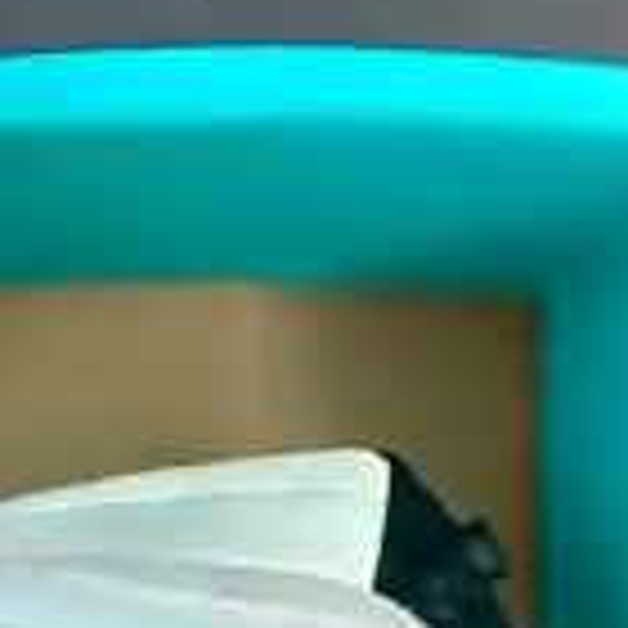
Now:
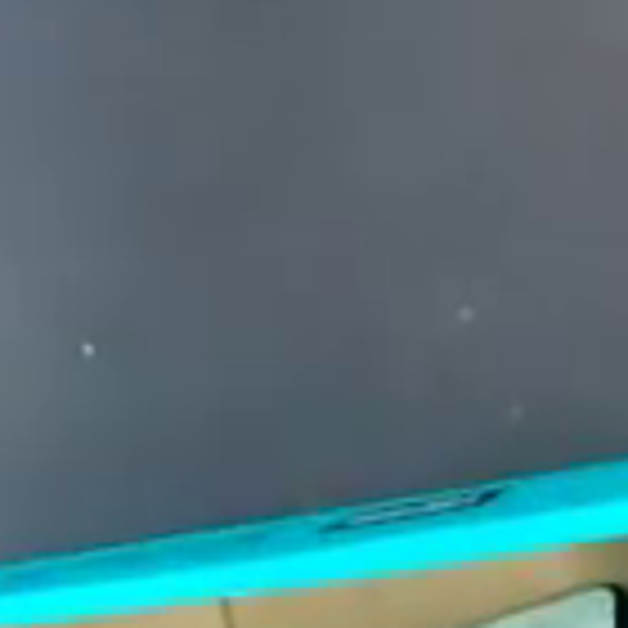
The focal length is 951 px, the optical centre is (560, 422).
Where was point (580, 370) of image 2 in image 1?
hidden
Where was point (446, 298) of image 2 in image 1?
out of view
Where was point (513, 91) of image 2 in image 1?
out of view
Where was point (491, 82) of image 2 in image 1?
out of view
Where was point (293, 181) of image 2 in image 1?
out of view
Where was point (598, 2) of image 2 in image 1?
out of view
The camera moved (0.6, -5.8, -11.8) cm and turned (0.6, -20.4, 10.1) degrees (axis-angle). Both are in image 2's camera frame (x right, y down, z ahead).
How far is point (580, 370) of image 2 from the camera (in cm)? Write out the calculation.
Match in image 1: hidden, so can't triangulate
Depth by eye ≈ 35.4 cm
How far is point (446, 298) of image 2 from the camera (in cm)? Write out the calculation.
Match in image 1: out of view, so can't triangulate
Depth by eye ≈ 35.9 cm
